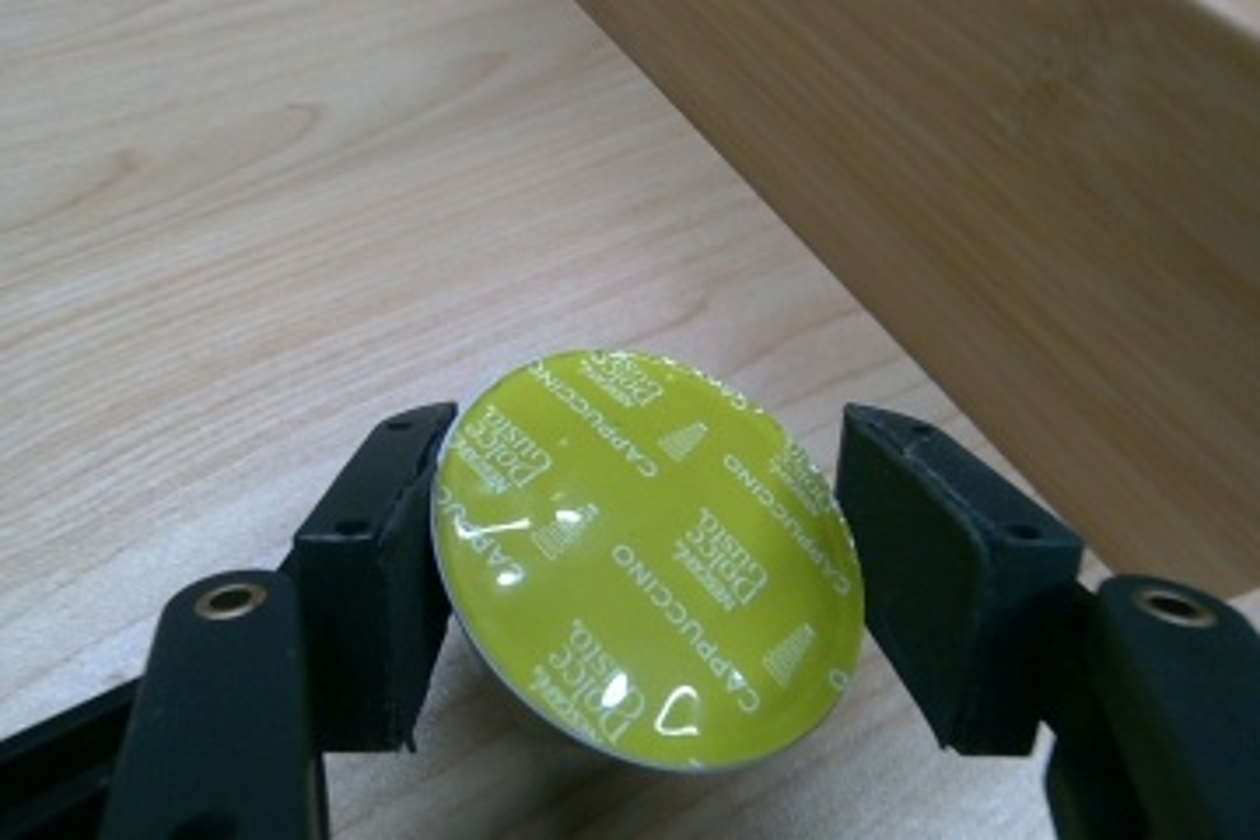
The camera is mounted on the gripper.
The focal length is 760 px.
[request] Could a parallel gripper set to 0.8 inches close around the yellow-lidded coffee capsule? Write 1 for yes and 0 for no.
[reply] 0
